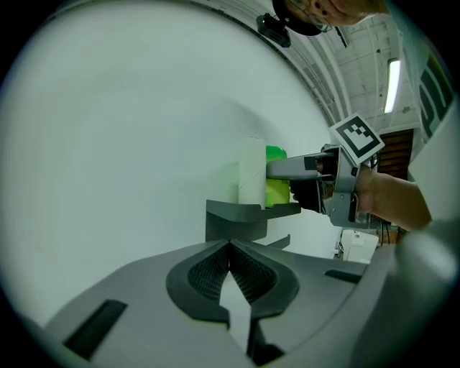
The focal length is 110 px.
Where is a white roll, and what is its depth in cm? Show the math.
Location: (253, 161)
Edges: (238, 172), (265, 172)
Span in the image = 265 - 238 = 27 px
Real span ≈ 3.6 cm
Distance = focal length * real span / span in the image = 110 * 3.6 / 27 = 14.7 cm
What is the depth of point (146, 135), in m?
0.144
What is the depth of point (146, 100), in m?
0.140
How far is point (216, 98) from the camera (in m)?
0.213
